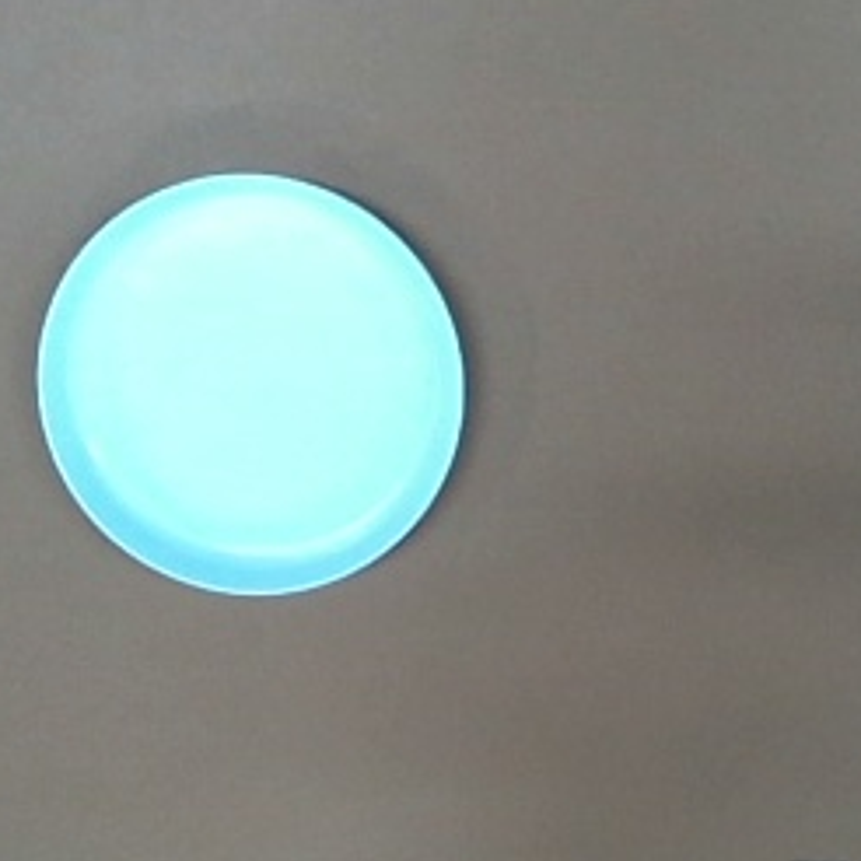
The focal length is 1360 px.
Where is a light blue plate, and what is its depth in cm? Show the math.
Location: (253, 376)
Opposite edges: (40, 385), (463, 385)
Size in pixels = 463 - 40 = 423 px
Real size ≈ 18.5 cm
Distance = focal length · real size / size in pixels = 1360 · 18.5 / 423 = 59.5 cm
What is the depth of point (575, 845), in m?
0.649
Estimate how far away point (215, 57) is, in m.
0.579
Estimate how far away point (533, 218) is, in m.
0.589
